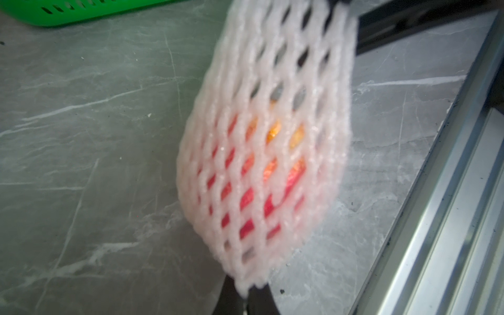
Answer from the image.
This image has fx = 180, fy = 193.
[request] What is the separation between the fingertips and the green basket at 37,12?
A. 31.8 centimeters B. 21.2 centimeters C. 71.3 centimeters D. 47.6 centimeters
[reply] B
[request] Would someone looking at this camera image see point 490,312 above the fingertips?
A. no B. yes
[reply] A
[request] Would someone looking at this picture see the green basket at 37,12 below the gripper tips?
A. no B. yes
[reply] A
